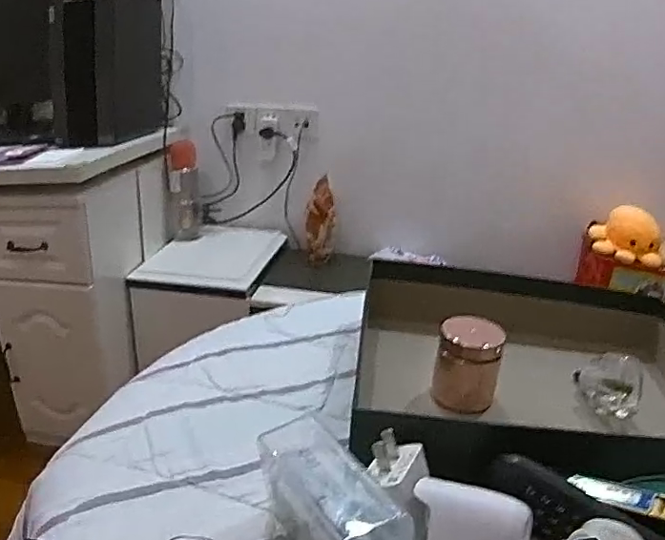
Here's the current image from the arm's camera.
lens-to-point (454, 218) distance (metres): 1.55
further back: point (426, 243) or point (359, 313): point (426, 243)
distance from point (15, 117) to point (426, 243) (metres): 1.24
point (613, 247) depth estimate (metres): 1.31
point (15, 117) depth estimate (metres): 1.51
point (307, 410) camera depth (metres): 0.38
